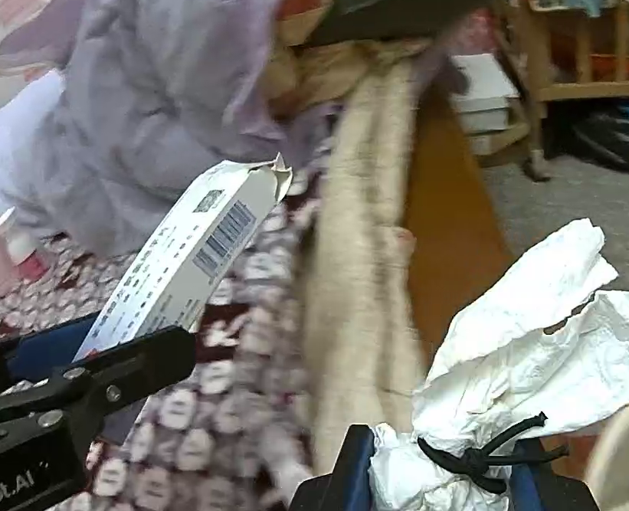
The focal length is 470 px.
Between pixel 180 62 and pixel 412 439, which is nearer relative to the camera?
pixel 412 439

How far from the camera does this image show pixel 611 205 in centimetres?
88.3

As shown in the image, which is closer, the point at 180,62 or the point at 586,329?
the point at 586,329

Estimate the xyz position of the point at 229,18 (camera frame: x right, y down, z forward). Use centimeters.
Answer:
(-7.0, -17.0, 31.0)

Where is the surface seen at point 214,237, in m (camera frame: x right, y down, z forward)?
(-0.037, -0.007, 0.170)

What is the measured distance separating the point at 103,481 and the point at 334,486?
0.825ft

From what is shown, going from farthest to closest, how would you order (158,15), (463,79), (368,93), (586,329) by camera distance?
(463,79) → (368,93) → (158,15) → (586,329)

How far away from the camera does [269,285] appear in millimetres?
290

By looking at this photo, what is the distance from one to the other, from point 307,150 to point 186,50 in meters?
0.137

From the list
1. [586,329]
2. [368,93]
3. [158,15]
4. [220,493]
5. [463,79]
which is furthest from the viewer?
[463,79]

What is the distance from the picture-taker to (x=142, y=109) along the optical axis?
41.2cm

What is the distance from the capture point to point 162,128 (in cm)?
42.4

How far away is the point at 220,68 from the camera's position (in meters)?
0.347

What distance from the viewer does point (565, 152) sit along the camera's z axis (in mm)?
1044

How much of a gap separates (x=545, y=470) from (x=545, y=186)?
105.1 cm

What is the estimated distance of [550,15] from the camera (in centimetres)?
78.5

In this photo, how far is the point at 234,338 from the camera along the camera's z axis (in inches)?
12.89

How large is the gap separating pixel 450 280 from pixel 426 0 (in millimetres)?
245

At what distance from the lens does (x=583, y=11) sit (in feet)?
2.423

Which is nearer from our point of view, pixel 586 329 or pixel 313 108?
pixel 586 329

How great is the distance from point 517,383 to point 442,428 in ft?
0.066

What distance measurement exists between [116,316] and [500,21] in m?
1.297

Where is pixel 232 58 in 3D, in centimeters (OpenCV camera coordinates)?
(-6.9, -15.0, 33.8)
